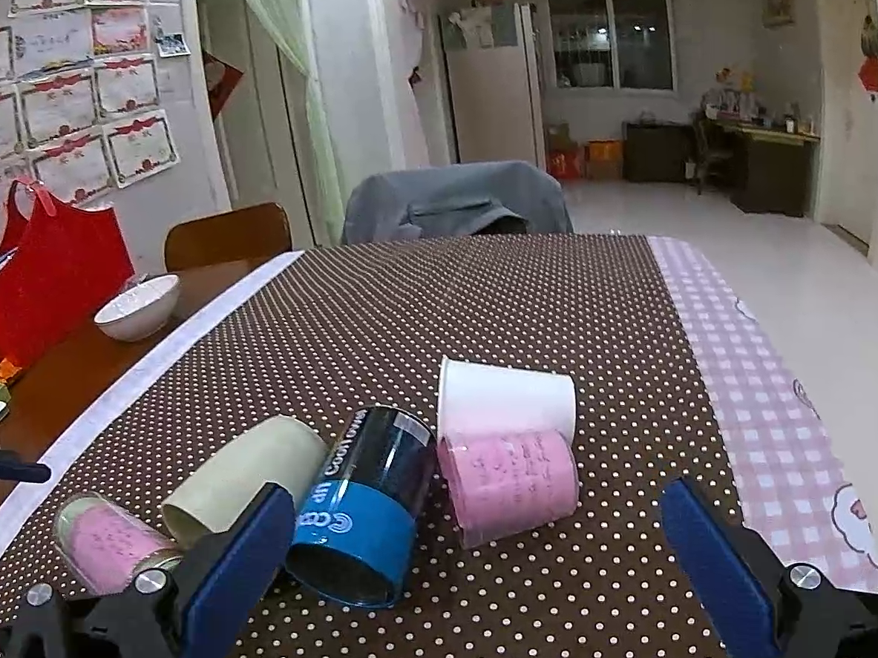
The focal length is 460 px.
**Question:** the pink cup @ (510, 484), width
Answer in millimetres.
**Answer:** 67 mm

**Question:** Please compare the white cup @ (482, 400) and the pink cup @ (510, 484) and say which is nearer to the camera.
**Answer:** The pink cup

